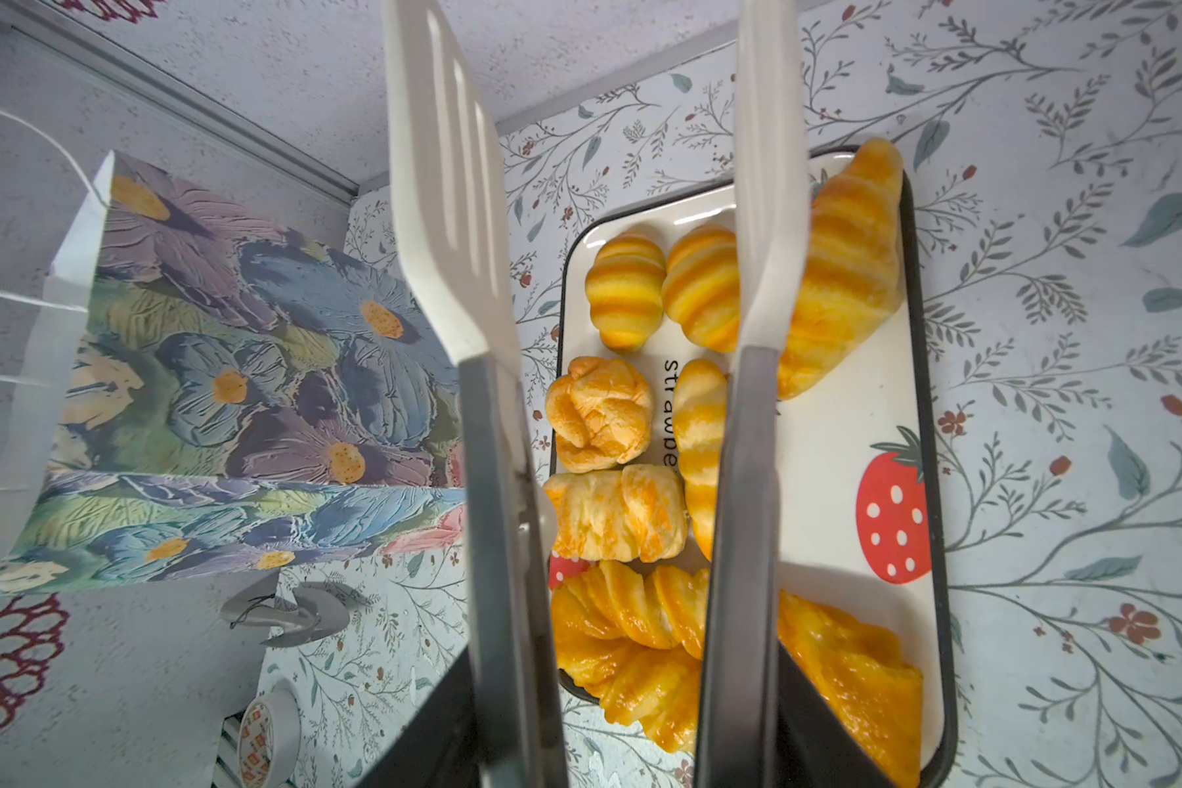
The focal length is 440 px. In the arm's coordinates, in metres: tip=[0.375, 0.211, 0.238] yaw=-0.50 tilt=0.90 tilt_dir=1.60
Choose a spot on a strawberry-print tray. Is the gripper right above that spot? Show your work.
Strawberry-print tray: at (839, 444)
Going straight down, the gripper lands at: (621, 634)
Offset right in the image ≈ 0.025 m
Offset up in the image ≈ 0.063 m
Image right, in the arm's axes = (cos(yaw), sin(yaw)) = (cos(-0.50), sin(-0.50)) = (0.878, -0.479)
Image up, in the arm's axes = (-sin(yaw), cos(yaw)) = (0.479, 0.878)
Move = offset right · image right + offset up · image up = 0.025 · (0.878, -0.479) + 0.063 · (0.479, 0.878) = (0.052, 0.043) m
New position = tip + move = (0.375, 0.211) + (0.052, 0.043) = (0.427, 0.254) m
Length of the move = √(0.052² + 0.043²) = 0.067 m
Lined up (within 0.02 m)? 0.067 ≥ 0.02, so no
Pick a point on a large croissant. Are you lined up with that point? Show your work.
Large croissant: at (846, 260)
Going straight down, the gripper lands at: (621, 634)
Offset right in the image ≈ 0.046 m
Offset up in the image ≈ 0.150 m
Image right, in the arm's axes = (cos(yaw), sin(yaw)) = (cos(-0.50), sin(-0.50)) = (0.878, -0.479)
Image up, in the arm's axes = (-sin(yaw), cos(yaw)) = (0.479, 0.878)
Move = offset right · image right + offset up · image up = 0.046 · (0.878, -0.479) + 0.150 · (0.479, 0.878) = (0.112, 0.110) m
New position = tip + move = (0.375, 0.211) + (0.112, 0.110) = (0.487, 0.321) m
Length of the move = √(0.112² + 0.110²) = 0.157 m
Lined up (within 0.02 m)? 0.157 ≥ 0.02, so no
